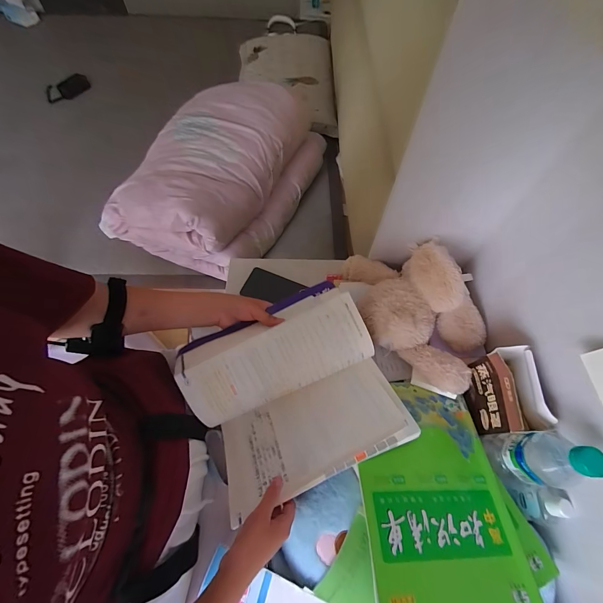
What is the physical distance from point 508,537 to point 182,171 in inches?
41.93

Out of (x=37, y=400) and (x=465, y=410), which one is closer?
(x=37, y=400)

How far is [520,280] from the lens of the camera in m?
0.571

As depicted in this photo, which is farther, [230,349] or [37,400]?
[230,349]

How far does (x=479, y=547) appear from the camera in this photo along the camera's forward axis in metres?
0.387

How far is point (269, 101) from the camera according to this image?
1007mm

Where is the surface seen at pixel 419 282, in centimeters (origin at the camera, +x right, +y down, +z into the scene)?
(21.7, -3.4, 55.0)

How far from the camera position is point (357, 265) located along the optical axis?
65.2 cm

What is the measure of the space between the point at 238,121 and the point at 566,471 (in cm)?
110.7

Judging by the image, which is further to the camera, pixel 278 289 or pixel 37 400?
pixel 278 289

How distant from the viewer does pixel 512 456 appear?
42.9 cm

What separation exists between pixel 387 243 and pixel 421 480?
434 mm

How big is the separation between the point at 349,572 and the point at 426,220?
59.5 centimetres

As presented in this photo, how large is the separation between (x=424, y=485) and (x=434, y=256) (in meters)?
0.364

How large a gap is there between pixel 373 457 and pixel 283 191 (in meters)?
0.878

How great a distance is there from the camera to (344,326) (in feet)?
1.619

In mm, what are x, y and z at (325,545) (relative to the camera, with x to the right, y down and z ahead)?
(34, 331, 418)

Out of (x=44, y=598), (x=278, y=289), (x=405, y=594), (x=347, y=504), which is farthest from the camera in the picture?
(x=278, y=289)

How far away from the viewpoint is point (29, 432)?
0.207 metres

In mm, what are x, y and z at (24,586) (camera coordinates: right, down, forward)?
(-160, 165, 185)

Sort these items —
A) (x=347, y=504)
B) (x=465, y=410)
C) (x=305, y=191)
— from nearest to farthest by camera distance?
(x=347, y=504) < (x=465, y=410) < (x=305, y=191)

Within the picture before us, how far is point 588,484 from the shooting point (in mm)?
369

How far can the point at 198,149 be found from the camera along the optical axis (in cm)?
93.9
